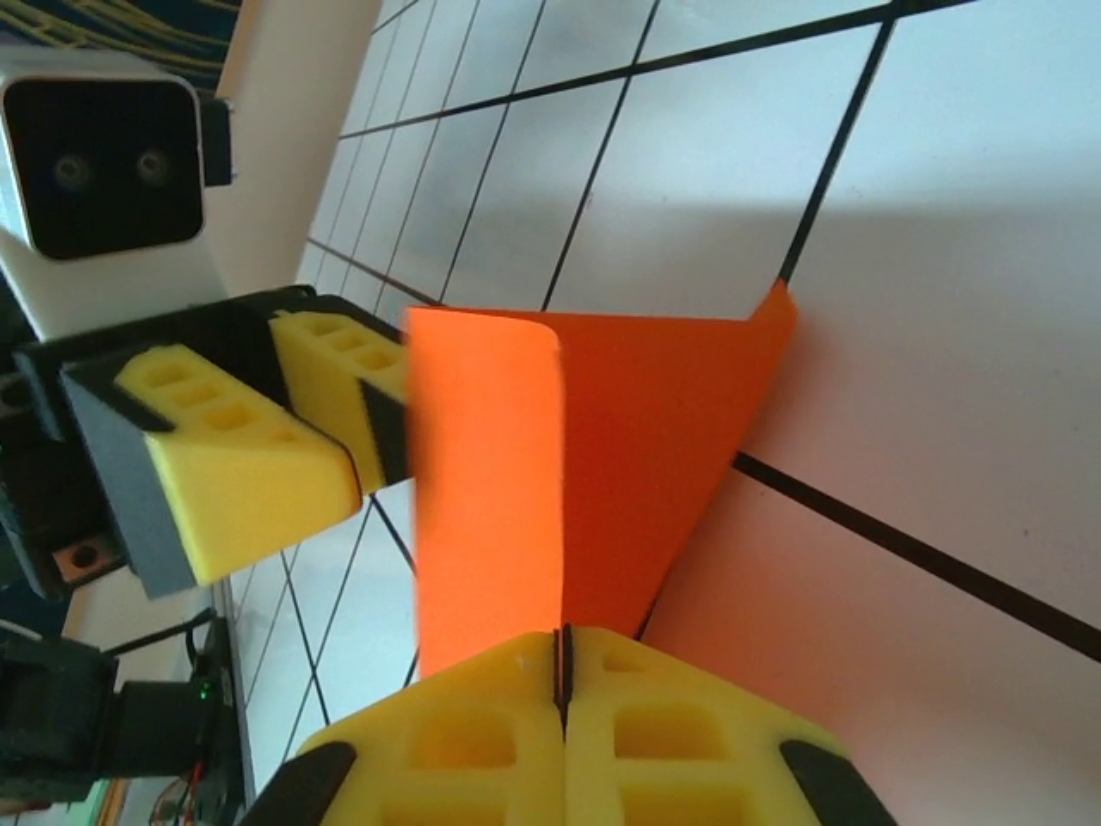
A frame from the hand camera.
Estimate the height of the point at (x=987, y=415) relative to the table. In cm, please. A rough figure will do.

About 0 cm.

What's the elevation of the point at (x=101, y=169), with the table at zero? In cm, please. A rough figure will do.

About 13 cm.

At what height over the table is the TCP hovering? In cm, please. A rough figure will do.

About 6 cm.

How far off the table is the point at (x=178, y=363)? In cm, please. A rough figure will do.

About 11 cm.

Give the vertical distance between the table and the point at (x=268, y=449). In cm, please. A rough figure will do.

About 9 cm.

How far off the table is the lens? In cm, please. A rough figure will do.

About 11 cm.

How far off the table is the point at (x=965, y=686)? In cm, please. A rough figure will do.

About 0 cm.

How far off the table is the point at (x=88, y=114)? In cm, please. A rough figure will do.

About 14 cm.

